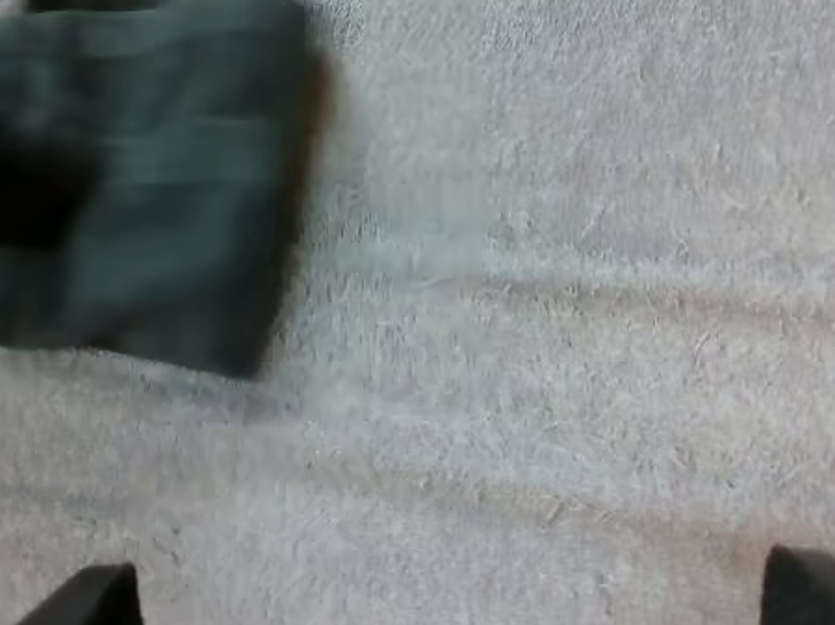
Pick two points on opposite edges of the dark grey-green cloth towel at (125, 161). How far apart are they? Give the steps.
Physical size ~ 13.5 cm
Endpoints: (101, 345), (146, 9)
Size in pixels = sqrt((146 - 101)**2 + (345 - 9)**2) = 339 px
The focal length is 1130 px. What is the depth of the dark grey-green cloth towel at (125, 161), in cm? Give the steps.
Depth = focal length * physical size / size in pixels = 1130 * 13.5 / 339 = 45.0 cm
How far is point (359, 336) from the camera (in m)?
0.401
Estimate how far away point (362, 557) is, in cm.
38.2
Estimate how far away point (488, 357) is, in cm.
38.0
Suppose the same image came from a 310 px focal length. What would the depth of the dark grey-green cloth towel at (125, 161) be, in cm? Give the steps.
Depth = focal length * physical size / size in pixels = 310 * 13.5 / 339 = 12.3 cm
